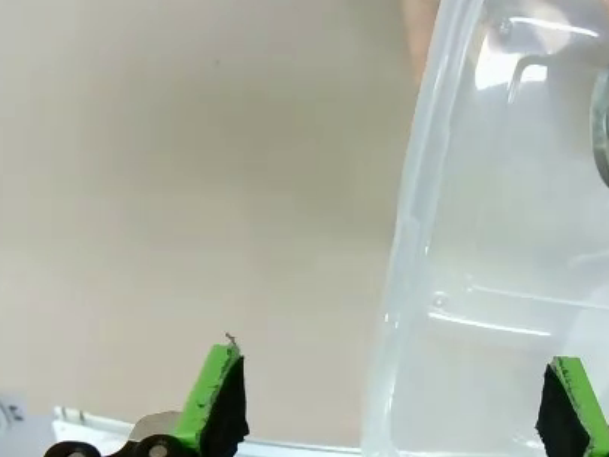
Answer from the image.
From where the picture was taken, the point at (151, 128) is about 14.9 in away.
The z-distance from the camera to the point at (42, 329) is 18.3 in.
The point at (319, 406) has a depth from the camera of 18.3 in.
Measured from the camera, the point at (226, 92) is 14.3 in away.
As the crow flies, the point at (185, 271) to the point at (400, 152) is 7.4 in.
